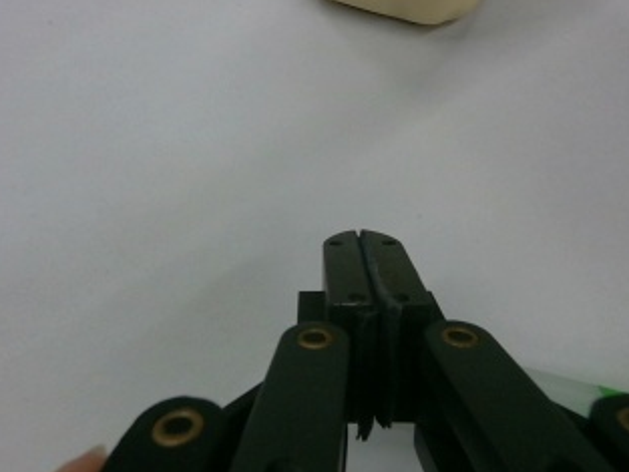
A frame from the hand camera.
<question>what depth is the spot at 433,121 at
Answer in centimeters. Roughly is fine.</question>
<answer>18</answer>
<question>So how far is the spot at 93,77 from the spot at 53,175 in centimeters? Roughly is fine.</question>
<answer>5</answer>
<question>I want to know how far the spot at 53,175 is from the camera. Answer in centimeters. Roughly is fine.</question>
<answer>18</answer>
